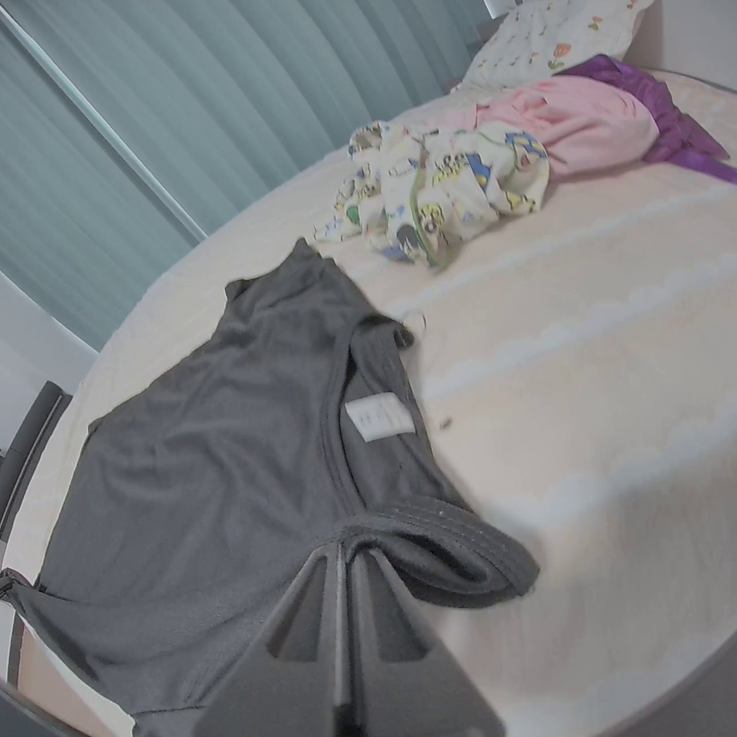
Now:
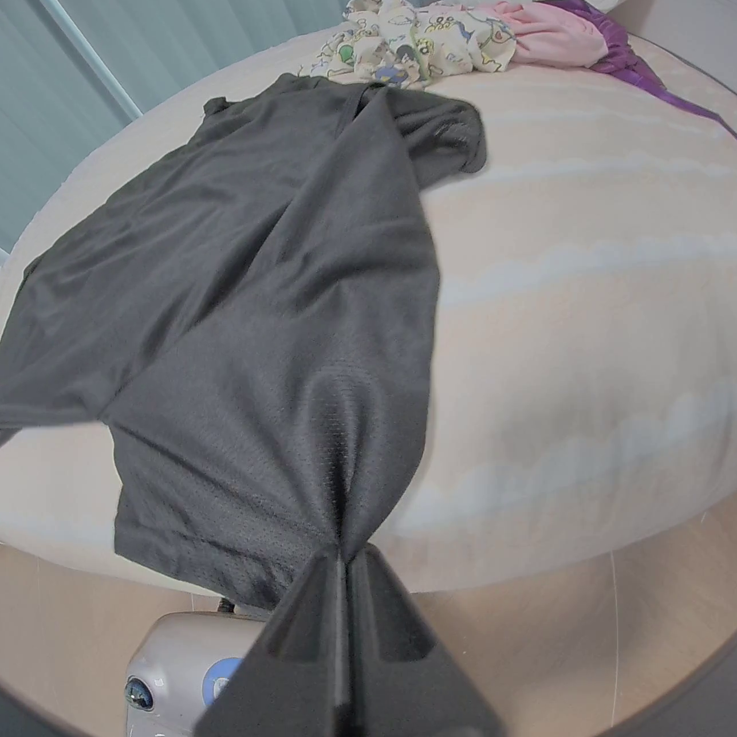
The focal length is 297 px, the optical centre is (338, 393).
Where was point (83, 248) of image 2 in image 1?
[127, 443]
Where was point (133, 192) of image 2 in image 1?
[166, 389]
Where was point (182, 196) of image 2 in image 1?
[193, 440]
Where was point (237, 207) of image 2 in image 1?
[227, 498]
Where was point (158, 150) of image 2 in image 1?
[197, 321]
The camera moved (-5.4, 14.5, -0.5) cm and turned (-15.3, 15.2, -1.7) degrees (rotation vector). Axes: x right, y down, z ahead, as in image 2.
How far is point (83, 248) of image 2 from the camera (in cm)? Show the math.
Match in image 1: (127, 443)
Lens distortion: too large to triangulate
Estimated depth: about 25.7 cm
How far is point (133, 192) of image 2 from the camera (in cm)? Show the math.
Match in image 1: (166, 389)
Lens distortion: too large to triangulate
Estimated depth: about 26.6 cm
